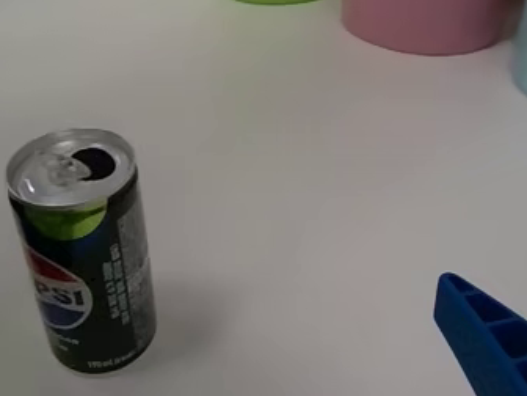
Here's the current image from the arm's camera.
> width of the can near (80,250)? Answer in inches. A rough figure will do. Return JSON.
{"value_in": 2}
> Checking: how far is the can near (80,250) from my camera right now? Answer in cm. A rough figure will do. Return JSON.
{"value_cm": 24}
